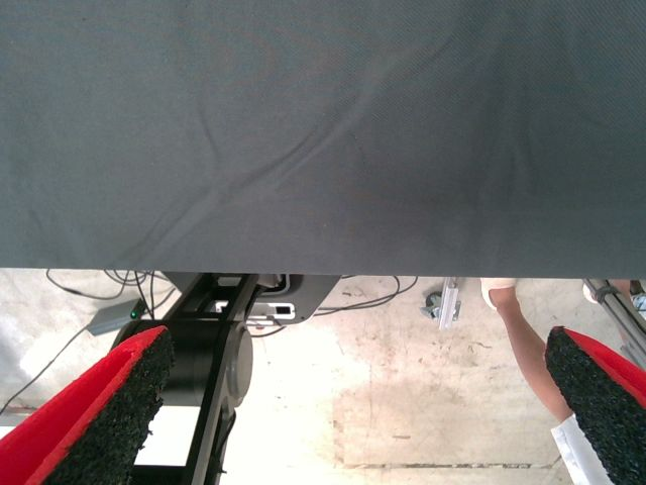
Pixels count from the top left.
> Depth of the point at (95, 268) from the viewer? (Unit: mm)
255 mm
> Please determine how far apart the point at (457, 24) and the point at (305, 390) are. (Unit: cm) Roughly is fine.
193 cm
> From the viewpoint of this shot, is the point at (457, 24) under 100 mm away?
no
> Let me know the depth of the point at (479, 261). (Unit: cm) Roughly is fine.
25 cm
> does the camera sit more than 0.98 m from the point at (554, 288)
yes
